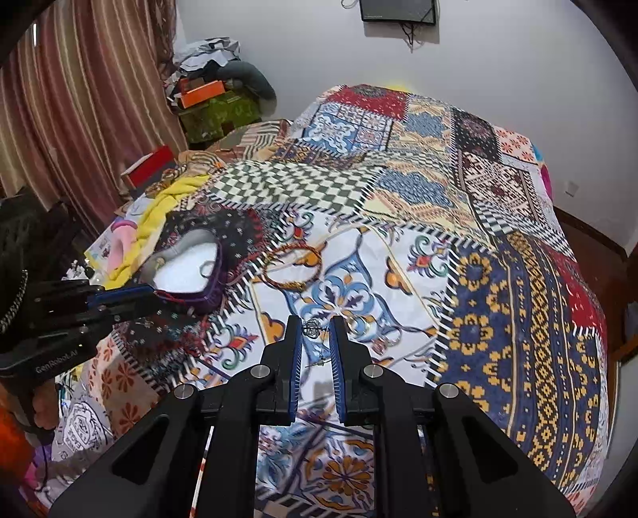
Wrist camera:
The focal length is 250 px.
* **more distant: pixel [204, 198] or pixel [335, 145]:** Pixel [335, 145].
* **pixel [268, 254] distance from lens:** 27.6 cm.
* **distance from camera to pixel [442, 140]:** 51.8 cm.
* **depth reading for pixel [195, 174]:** 80.0 cm.
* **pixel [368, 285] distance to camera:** 23.4 cm.
